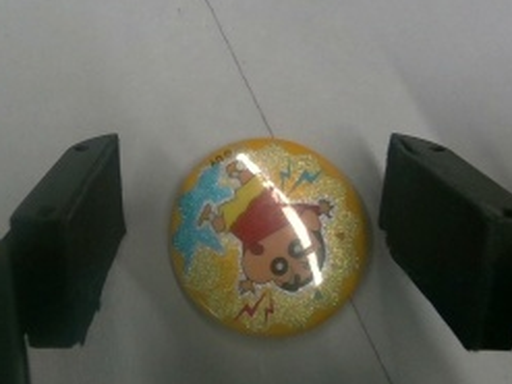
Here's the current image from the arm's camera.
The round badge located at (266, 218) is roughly 0.04 m across.
